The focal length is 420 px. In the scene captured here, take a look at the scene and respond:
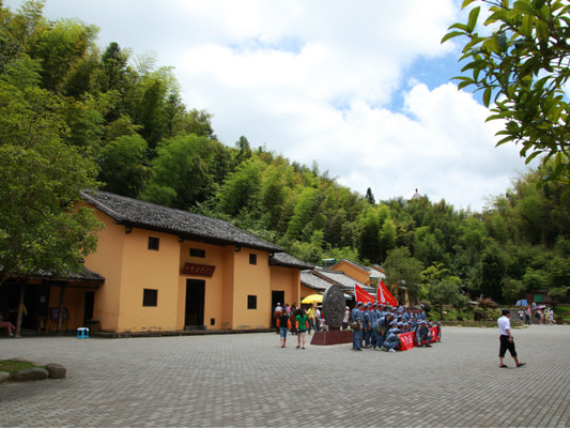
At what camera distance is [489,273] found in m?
47.4

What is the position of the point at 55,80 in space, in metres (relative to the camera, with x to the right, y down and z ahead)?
(-12.98, -7.52, 24.08)

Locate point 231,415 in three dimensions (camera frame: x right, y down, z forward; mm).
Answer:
(-662, 2502, 5232)

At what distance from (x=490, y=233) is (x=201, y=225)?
4957 cm

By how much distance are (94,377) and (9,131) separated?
5100mm

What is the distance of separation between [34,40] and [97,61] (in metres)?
4.43

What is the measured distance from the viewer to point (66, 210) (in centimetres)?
959

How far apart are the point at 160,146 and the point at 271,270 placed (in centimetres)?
1202

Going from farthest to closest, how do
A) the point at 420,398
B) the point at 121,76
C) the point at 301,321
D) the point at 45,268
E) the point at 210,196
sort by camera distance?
1. the point at 210,196
2. the point at 121,76
3. the point at 301,321
4. the point at 45,268
5. the point at 420,398

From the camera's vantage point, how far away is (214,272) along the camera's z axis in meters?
22.5

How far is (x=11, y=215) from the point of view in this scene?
25.8 feet

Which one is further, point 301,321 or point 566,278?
point 566,278

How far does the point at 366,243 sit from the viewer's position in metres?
50.6

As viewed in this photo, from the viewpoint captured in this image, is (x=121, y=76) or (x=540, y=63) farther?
(x=121, y=76)

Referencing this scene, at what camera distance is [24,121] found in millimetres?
8552

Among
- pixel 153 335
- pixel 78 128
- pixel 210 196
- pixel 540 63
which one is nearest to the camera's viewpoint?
pixel 540 63

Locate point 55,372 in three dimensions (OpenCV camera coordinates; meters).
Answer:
(-4.14, 2.86, 7.68)

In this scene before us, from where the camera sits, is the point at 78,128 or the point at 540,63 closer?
the point at 540,63

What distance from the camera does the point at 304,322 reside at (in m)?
14.2

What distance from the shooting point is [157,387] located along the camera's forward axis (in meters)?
6.92

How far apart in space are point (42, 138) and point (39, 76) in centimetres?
1385

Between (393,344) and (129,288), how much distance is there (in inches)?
428

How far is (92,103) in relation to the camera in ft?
74.6
